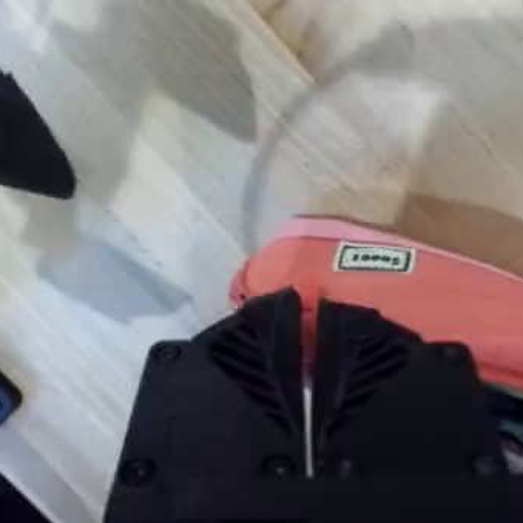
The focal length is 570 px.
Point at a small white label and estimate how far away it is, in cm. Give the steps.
Position in the image: (363, 256)
Opposite edges: (335, 256), (414, 258)
Apparent span = √((414 - 335)² + (258 - 256)²) = 79 px
Physical span ≈ 3.7 cm
Distance from the camera = focal length × physical span / apparent span = 570 × 3.7 / 79 = 26.7 cm
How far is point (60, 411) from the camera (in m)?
0.386
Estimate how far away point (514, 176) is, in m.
0.276
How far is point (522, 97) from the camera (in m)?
0.265
